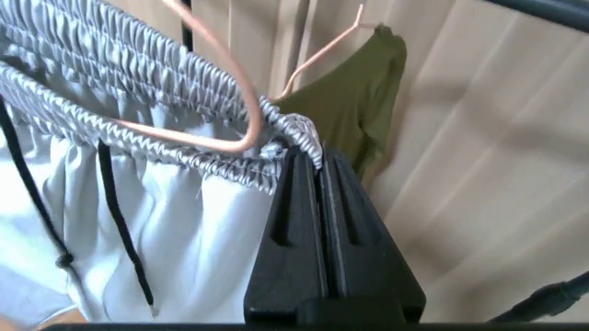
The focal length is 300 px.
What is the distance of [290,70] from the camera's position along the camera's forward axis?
2.426 ft
